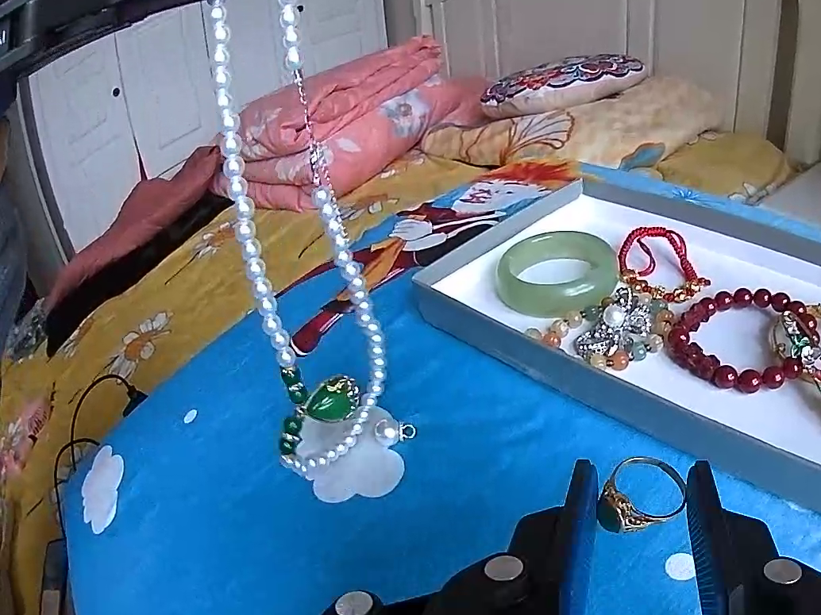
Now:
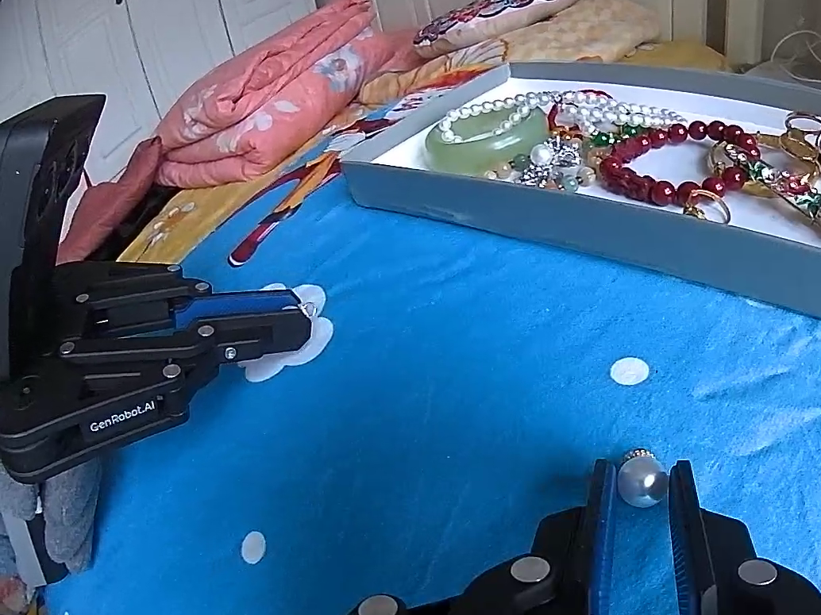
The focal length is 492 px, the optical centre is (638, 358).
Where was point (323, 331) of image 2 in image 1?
[394, 466]
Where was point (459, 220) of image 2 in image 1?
[531, 374]
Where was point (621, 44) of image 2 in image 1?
[684, 131]
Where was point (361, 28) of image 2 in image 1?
[430, 75]
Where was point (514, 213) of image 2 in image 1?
[586, 385]
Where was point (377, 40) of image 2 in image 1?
[444, 88]
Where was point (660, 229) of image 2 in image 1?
[722, 438]
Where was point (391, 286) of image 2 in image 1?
[463, 433]
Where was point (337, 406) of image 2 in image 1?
[412, 552]
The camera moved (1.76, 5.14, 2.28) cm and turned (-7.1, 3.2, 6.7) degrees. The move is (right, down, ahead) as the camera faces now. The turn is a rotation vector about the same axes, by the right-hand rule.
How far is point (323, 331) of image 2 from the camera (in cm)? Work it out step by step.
Match in image 1: (394, 466)
Lens distortion: too large to triangulate
Estimated depth ≈ 18.4 cm
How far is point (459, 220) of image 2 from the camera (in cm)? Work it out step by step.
Match in image 1: (531, 374)
Lens distortion: too large to triangulate
Estimated depth ≈ 21.7 cm
